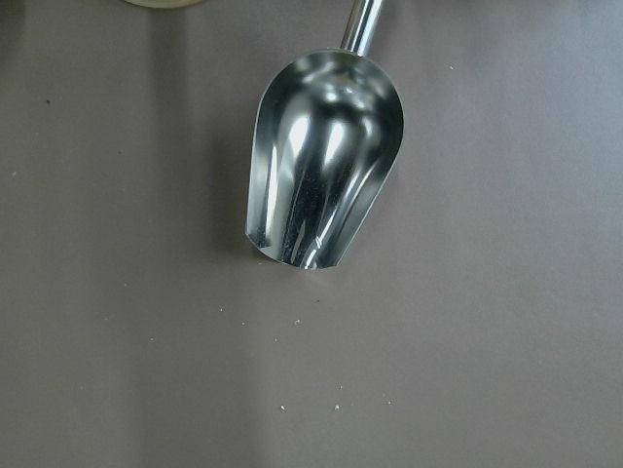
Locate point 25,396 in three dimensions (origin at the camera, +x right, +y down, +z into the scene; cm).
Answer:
(-20.9, 11.9, 32.6)

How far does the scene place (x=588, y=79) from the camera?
33.7cm

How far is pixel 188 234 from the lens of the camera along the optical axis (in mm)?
331

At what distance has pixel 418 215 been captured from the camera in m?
0.333

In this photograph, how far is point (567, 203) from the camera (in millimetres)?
334

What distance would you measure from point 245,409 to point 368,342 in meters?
0.101

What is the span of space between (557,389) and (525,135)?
0.189 m

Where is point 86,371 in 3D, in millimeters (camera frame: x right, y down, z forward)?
(-165, 101, 327)

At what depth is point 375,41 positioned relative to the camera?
1.105 ft

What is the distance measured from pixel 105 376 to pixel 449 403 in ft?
0.824

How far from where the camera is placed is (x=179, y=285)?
330 mm

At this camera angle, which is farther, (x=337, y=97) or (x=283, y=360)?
(x=283, y=360)

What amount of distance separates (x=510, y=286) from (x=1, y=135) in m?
0.392

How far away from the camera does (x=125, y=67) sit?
1.095 ft

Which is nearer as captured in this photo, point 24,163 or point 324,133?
point 324,133

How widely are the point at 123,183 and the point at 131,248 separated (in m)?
0.048

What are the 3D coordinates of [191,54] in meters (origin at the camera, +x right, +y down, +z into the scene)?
(-0.090, -0.133, 0.335)

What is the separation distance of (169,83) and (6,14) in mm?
134

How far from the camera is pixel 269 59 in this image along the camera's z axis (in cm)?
33.5

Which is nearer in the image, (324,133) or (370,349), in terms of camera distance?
(324,133)

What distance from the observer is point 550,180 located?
334 mm
